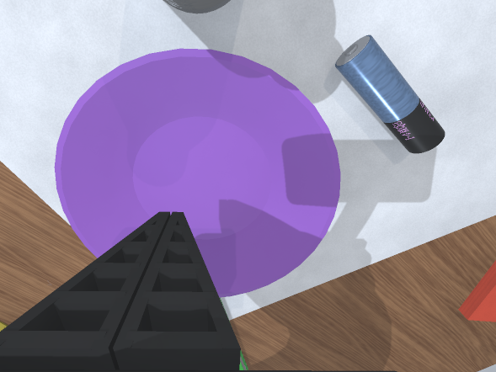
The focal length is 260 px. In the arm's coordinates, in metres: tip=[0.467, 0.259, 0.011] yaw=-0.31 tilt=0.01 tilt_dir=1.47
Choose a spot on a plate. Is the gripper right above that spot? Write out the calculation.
Plate: pixel (201, 162)
Going straight down, the gripper lands at: (188, 171)
Error right in the picture ≈ 0.008 m
Error up in the picture ≈ 0.006 m
Picture right, in the arm's axes = (cos(yaw), sin(yaw)) = (cos(-0.31), sin(-0.31)) = (0.952, -0.305)
Picture up, in the arm's axes = (-sin(yaw), cos(yaw)) = (0.305, 0.952)
Move = error right * picture right + error up * picture up = 0.008 * (0.952, -0.305) + 0.006 * (0.305, 0.952) = (0.009, 0.003) m
New position = tip + move = (0.467, 0.259) + (0.009, 0.003) = (0.476, 0.262) m
Length of the move = sqrt(0.009^2 + 0.003^2) = 0.009 m
Lined up (within 0.02 m)? 0.009 < 0.02, so yes
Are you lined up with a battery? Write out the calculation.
Battery: pixel (389, 95)
Going straight down, the gripper lands at: (188, 171)
Error right in the picture ≈ 0.097 m
Error up in the picture ≈ 0.047 m
Picture right, in the arm's axes = (cos(yaw), sin(yaw)) = (cos(-0.31), sin(-0.31)) = (0.952, -0.305)
Picture up, in the arm's axes = (-sin(yaw), cos(yaw)) = (0.305, 0.952)
Move = error right * picture right + error up * picture up = 0.097 * (0.952, -0.305) + 0.047 * (0.305, 0.952) = (0.107, 0.015) m
New position = tip + move = (0.467, 0.259) + (0.107, 0.015) = (0.574, 0.274) m
Length of the move = sqrt(0.107^2 + 0.015^2) = 0.108 m
Lined up (within 0.02 m)? 0.108 >= 0.02, so no
